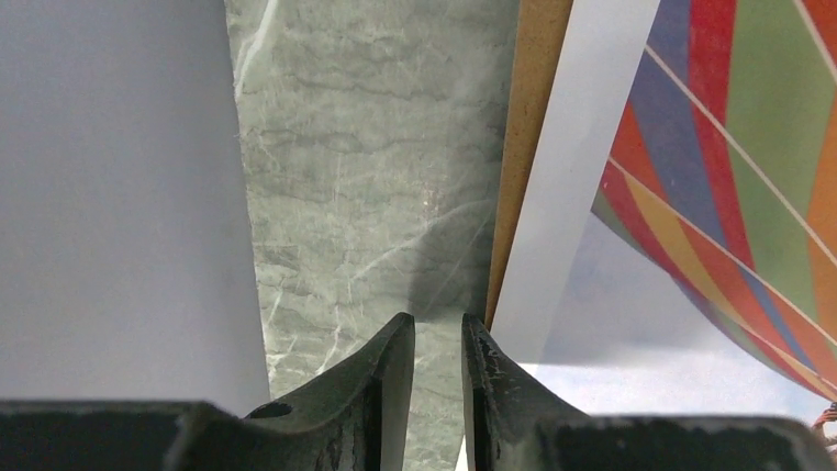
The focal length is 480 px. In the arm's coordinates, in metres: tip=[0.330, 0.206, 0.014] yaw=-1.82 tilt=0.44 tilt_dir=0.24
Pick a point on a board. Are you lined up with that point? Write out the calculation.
Board: at (535, 88)
Where the gripper would land: (439, 314)
Offset right in the picture: about 0.025 m
Offset up in the picture: about 0.070 m
Picture right, in the arm's axes = (cos(yaw), sin(yaw)) = (cos(-1.82), sin(-1.82)) = (-0.247, -0.969)
Picture up, in the arm's axes = (-sin(yaw), cos(yaw)) = (0.969, -0.247)
Move = offset right * picture right + offset up * picture up = 0.025 * (-0.247, -0.969) + 0.070 * (0.969, -0.247) = (0.062, -0.042) m
Target = tip + move = (0.330, 0.206) + (0.062, -0.042) = (0.392, 0.164) m
Distance to move = sqrt(0.062^2 + (-0.042)^2) = 0.075 m
Lined up (within 0.02 m)? 0.075 >= 0.02, so no
